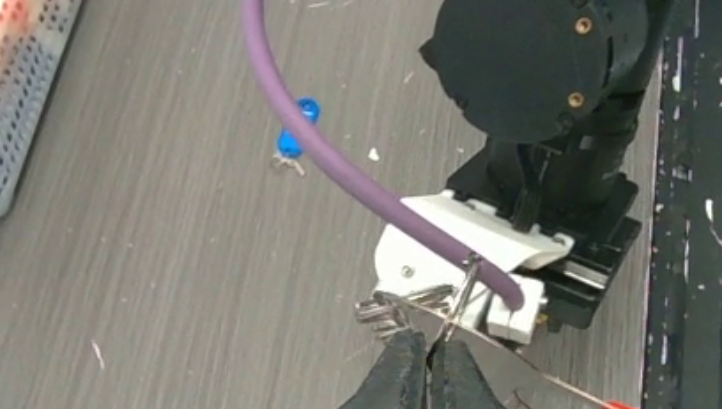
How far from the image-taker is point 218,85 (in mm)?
626

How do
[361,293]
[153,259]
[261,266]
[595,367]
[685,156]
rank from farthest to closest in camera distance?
1. [153,259]
2. [261,266]
3. [361,293]
4. [685,156]
5. [595,367]

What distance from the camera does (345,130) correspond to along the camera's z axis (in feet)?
1.838

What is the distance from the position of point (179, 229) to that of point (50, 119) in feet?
0.617

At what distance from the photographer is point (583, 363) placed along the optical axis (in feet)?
1.394

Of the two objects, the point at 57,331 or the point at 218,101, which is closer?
the point at 57,331

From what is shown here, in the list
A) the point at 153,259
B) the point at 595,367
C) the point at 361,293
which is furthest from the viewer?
the point at 153,259

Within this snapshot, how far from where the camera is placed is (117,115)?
0.654 meters

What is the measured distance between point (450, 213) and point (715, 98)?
252 mm

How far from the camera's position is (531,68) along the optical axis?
0.229m

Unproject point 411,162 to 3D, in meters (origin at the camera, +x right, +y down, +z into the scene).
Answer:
(0.036, -0.029, 0.528)

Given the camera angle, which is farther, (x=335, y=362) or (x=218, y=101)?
(x=218, y=101)

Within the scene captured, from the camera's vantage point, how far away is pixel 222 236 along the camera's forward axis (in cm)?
56.1

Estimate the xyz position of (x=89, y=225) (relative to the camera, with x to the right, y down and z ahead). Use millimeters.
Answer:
(-208, 18, 613)

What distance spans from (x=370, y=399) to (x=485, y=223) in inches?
8.01

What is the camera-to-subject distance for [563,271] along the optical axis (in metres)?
0.305

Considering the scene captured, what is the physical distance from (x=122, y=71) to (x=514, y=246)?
0.482 metres

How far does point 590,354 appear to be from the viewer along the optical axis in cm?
42.5

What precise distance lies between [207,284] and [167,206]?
80 mm

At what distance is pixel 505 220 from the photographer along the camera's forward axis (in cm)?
31.8

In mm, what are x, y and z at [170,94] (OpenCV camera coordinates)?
(-151, -87, 641)

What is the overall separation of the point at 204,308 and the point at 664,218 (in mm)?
312

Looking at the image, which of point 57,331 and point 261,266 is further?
point 57,331
